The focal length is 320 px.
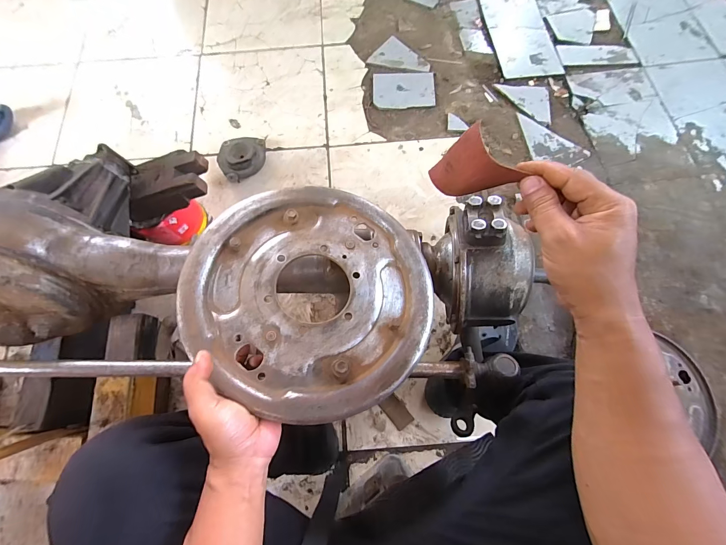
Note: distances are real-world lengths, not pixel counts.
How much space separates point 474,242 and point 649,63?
1.106 m

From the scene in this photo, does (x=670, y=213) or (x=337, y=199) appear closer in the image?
(x=337, y=199)

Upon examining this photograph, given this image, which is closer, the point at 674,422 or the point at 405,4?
the point at 674,422

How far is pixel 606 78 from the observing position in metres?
0.976

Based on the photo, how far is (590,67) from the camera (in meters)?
0.983

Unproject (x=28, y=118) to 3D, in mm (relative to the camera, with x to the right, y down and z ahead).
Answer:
(-1007, -464, 976)

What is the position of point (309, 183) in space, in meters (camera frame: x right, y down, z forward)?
(-0.151, -0.251, 0.916)

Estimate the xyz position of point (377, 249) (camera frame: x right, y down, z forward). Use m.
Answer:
(0.019, -0.032, 0.449)

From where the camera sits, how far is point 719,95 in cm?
95.5

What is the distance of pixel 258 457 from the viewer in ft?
1.030

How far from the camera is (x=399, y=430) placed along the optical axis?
71.4cm

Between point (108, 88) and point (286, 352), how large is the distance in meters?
1.159

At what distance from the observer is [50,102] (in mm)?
994

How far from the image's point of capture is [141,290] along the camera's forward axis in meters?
0.502

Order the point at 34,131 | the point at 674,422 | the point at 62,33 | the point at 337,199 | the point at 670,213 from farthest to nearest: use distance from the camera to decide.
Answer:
the point at 62,33 > the point at 34,131 > the point at 670,213 > the point at 337,199 > the point at 674,422

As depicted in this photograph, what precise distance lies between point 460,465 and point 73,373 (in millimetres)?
556

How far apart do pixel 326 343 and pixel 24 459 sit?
0.613 metres

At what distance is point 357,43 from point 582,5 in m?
0.759

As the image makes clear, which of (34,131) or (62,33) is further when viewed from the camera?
(62,33)

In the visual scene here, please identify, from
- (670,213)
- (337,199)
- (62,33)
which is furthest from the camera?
(62,33)

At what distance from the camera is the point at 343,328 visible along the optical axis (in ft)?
1.284

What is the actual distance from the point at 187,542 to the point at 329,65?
116.7cm

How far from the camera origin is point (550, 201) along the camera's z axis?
258mm
